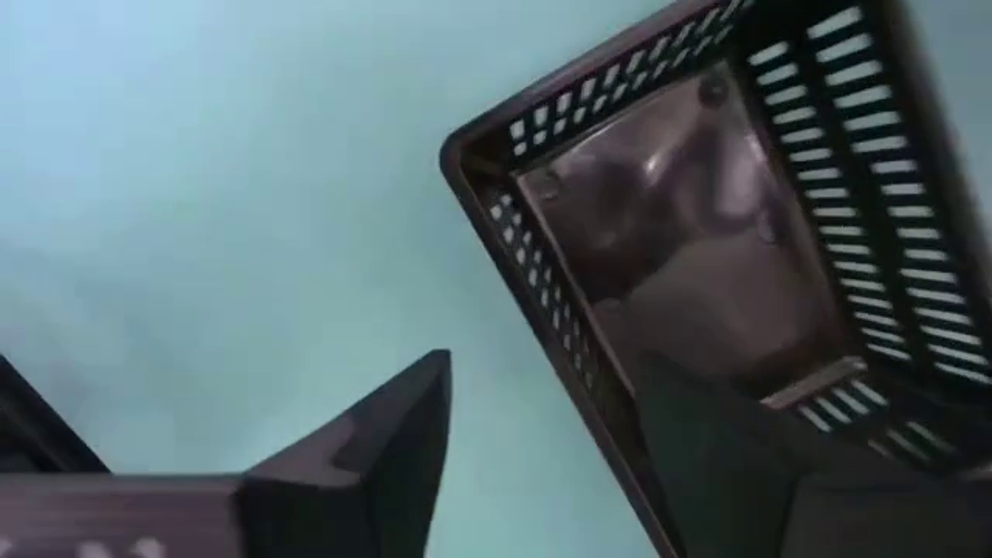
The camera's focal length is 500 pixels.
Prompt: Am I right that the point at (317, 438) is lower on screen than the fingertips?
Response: Yes.

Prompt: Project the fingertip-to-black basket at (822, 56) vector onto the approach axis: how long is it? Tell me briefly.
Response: About 5.3 cm.

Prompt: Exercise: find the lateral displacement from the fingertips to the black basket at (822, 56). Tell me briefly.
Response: 7.8 cm right.

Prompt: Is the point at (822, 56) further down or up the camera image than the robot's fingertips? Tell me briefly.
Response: The point at (822, 56) is further up in the camera image.

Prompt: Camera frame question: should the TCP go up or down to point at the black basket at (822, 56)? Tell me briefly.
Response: Up, in the image.

